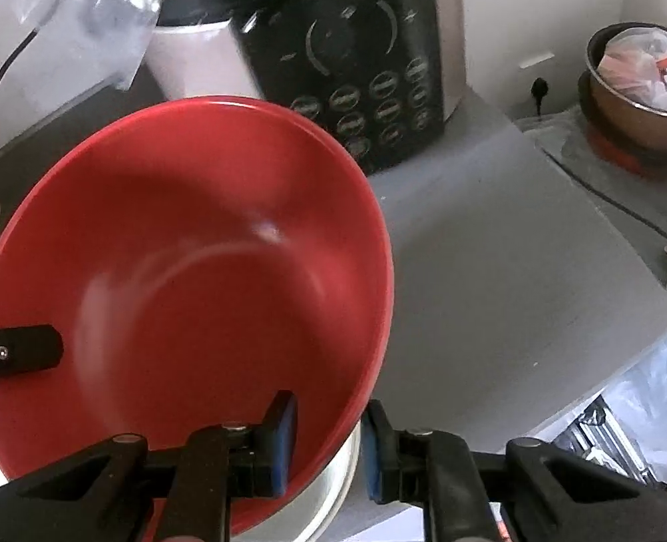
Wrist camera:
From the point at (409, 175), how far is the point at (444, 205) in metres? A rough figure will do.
0.04
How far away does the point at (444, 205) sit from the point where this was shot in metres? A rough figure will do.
0.38
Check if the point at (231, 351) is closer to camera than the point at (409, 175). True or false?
true
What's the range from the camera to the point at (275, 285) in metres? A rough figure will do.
0.19
